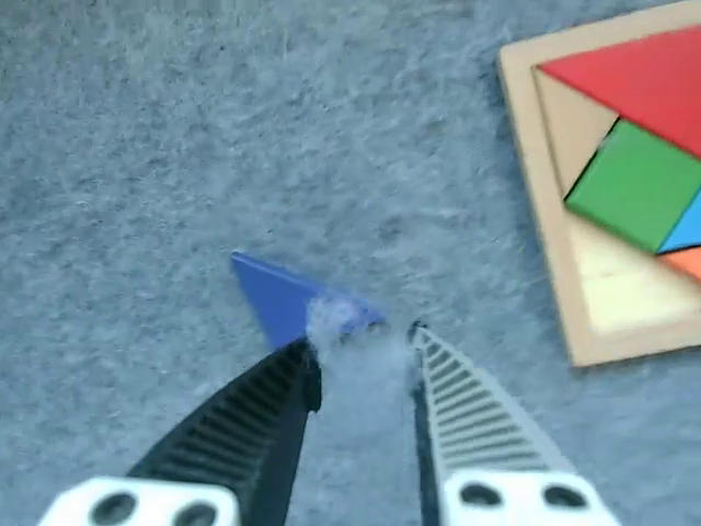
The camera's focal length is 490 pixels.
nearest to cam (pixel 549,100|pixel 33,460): pixel 549,100
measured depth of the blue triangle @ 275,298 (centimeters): 19.0
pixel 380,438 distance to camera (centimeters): 19.8
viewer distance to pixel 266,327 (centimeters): 19.3
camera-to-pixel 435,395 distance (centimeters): 10.1
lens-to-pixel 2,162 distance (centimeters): 20.8
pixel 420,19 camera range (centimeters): 18.5
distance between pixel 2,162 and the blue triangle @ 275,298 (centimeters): 13.1
